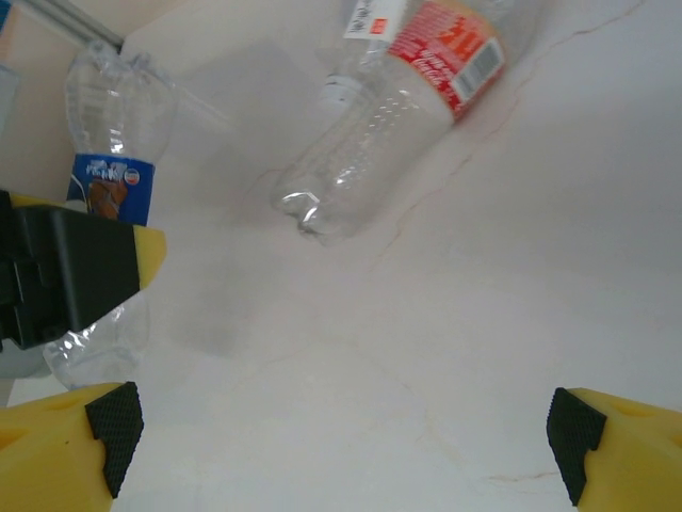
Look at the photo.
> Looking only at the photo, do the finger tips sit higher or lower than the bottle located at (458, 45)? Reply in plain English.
In the photo, the finger tips appear lower than the bottle located at (458, 45).
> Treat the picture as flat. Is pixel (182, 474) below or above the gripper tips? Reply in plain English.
In the picture, pixel (182, 474) is below the gripper tips.
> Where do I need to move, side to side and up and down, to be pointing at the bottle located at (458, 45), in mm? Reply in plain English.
Slide 63 mm right and 73 mm up.
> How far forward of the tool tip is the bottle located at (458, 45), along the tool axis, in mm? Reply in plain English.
Roughly 188 mm ahead of the tips.
